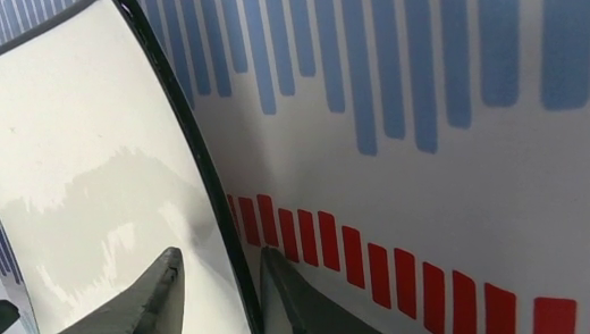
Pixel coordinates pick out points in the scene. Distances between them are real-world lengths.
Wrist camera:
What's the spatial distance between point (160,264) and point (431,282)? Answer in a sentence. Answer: My estimate is 6.4cm.
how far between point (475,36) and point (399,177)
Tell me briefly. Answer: Close to 3.3cm.
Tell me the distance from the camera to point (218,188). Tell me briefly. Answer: Around 14.6cm.
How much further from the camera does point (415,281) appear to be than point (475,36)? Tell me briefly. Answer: Just about 2.7cm.
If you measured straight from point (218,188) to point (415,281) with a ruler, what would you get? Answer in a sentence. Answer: It's about 6.3cm.
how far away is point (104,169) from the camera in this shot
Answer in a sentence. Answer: Point (104,169) sits about 18.1cm away.
